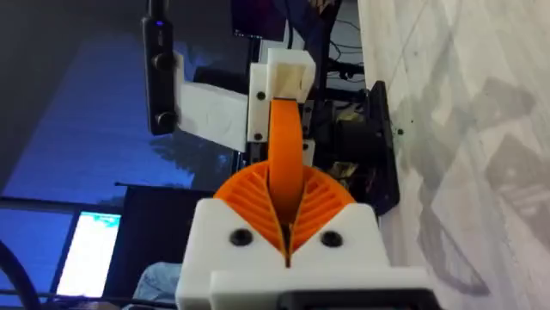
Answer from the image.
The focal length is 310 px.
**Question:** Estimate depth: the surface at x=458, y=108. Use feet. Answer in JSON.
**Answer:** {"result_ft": 1.0}

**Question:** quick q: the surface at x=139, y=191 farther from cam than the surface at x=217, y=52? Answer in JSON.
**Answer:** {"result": false}

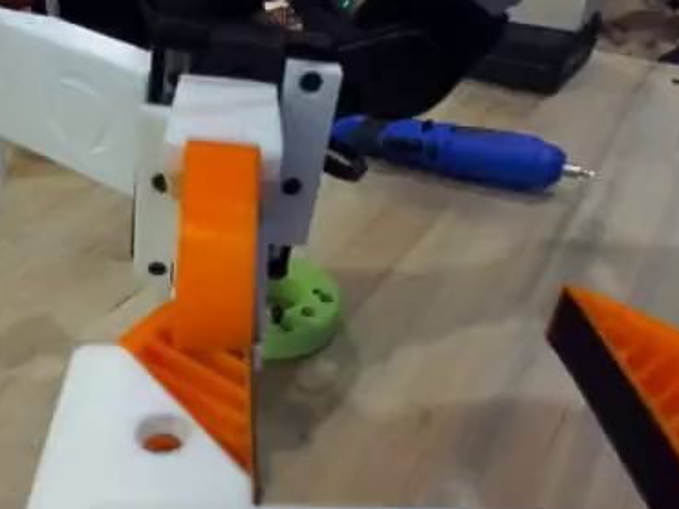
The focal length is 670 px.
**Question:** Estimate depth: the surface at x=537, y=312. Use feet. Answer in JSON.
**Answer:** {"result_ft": 1.5}

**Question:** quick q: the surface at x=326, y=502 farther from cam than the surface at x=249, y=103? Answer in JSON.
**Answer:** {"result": true}

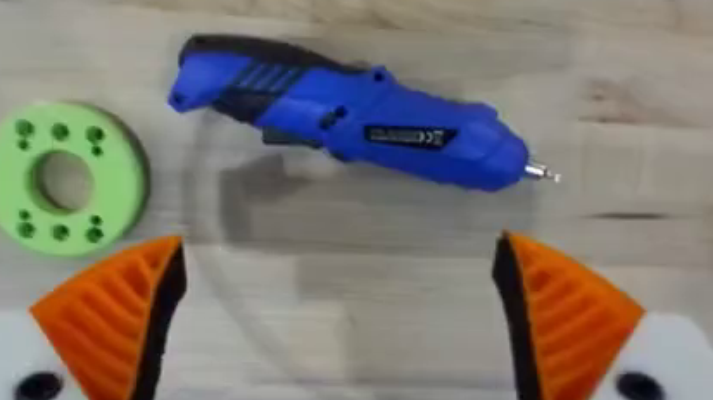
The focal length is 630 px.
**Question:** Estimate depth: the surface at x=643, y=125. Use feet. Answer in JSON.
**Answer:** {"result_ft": 1.3}

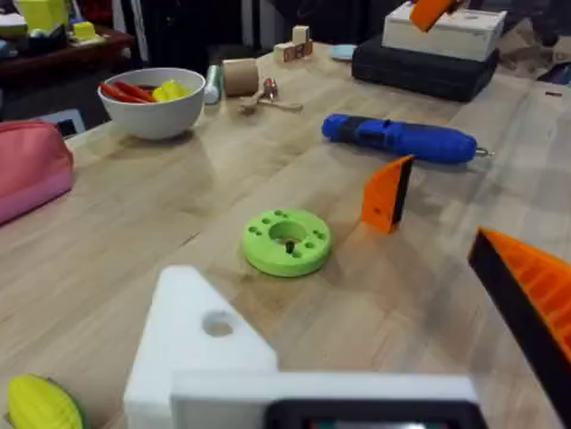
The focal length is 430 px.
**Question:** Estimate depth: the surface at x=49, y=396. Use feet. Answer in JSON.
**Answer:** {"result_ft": 0.9}

